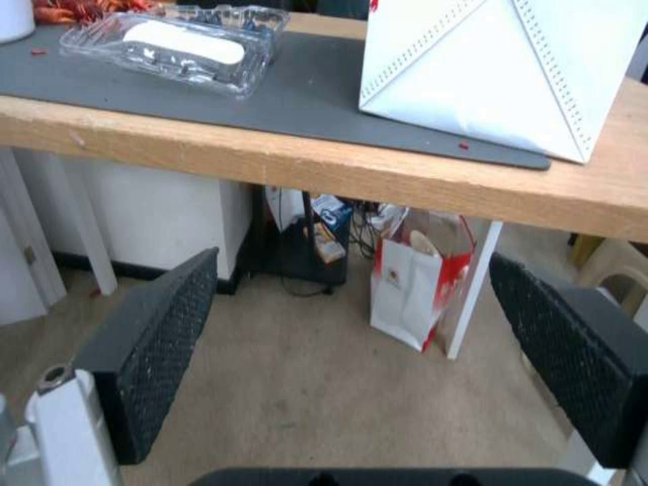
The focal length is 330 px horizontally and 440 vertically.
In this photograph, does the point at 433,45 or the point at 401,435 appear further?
the point at 401,435

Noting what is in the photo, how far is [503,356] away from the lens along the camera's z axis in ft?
3.95

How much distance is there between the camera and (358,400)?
1054mm

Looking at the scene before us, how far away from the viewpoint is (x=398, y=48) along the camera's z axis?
282 mm

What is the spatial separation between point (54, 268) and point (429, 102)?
1367mm

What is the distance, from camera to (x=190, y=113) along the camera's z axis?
0.917 feet

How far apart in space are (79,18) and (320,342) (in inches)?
36.90

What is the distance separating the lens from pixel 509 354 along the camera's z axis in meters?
1.21

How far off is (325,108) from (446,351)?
1.05 m

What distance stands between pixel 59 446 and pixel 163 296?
0.108 ft

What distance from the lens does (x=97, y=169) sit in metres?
1.06

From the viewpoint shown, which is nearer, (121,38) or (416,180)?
(416,180)

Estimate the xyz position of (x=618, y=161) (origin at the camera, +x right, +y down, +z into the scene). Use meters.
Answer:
(0.269, -0.061, 0.297)

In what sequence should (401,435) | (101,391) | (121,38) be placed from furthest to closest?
(401,435) > (121,38) > (101,391)

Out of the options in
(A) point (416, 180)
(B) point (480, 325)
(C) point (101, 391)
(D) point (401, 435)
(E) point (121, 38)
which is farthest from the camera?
(B) point (480, 325)

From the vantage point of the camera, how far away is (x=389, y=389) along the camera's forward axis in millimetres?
1085

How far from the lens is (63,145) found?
0.26 m

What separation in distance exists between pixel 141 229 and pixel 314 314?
2.217ft

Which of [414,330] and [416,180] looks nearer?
[416,180]

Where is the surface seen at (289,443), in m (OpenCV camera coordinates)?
(-0.105, 0.425, 0.948)

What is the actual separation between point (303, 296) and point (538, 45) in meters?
1.12

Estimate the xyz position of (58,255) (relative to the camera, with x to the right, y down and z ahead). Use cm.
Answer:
(-103.2, 1.8, 125.0)

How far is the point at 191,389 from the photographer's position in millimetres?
1026
